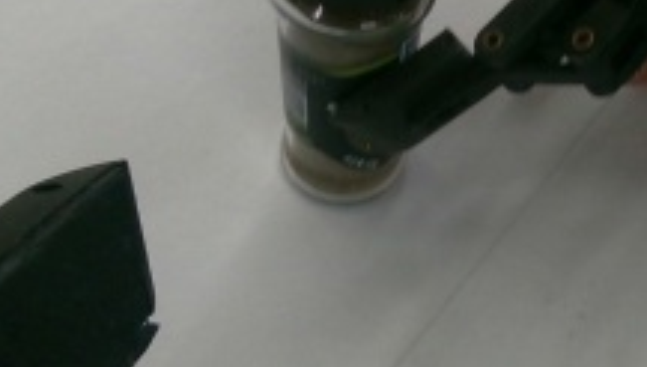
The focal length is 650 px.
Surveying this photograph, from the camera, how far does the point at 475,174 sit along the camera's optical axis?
222mm

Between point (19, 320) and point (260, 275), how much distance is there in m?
0.13

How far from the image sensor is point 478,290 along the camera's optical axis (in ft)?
0.65

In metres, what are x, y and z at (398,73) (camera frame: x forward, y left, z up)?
(0.166, -0.019, 0.028)

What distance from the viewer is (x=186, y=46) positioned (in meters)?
0.25

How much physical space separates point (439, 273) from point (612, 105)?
0.341 ft

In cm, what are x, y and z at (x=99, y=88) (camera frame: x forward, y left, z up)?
(24.3, 7.5, 3.2)

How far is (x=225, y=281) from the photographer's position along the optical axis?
20.0 cm

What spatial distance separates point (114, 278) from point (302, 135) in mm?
115

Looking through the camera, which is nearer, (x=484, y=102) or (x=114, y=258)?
(x=114, y=258)

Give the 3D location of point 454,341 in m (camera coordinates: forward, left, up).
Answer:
(0.188, -0.039, -0.047)

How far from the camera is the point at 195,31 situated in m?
0.26

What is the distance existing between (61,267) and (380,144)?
0.11 m

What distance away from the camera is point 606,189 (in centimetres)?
21.9

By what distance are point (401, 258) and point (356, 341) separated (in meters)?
0.03

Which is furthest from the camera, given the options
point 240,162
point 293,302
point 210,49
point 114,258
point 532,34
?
point 210,49

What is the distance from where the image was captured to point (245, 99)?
24.0 cm

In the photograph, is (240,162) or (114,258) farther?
(240,162)

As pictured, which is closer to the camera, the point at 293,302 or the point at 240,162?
the point at 293,302

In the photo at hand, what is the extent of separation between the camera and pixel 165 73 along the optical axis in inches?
9.72

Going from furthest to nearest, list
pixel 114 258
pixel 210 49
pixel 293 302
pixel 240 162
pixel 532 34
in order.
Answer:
1. pixel 210 49
2. pixel 240 162
3. pixel 293 302
4. pixel 532 34
5. pixel 114 258

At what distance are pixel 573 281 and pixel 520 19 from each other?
0.09 metres

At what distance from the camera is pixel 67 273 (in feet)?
0.25
